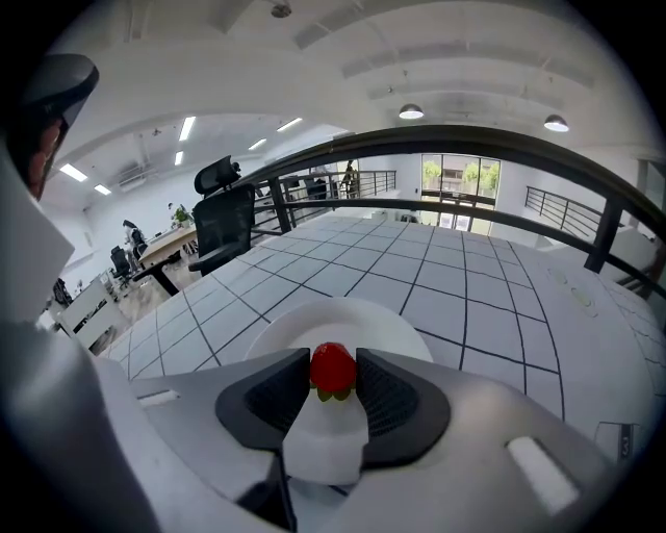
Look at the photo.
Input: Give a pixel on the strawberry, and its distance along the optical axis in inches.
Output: (333, 363), 3.6 inches
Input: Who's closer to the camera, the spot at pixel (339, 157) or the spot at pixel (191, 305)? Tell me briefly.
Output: The spot at pixel (191, 305) is nearer the lens.
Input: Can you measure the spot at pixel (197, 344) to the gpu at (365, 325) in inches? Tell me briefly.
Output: I don't see the gpu anywhere in the frame.
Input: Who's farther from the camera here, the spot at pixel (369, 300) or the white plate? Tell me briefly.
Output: The spot at pixel (369, 300) is further.
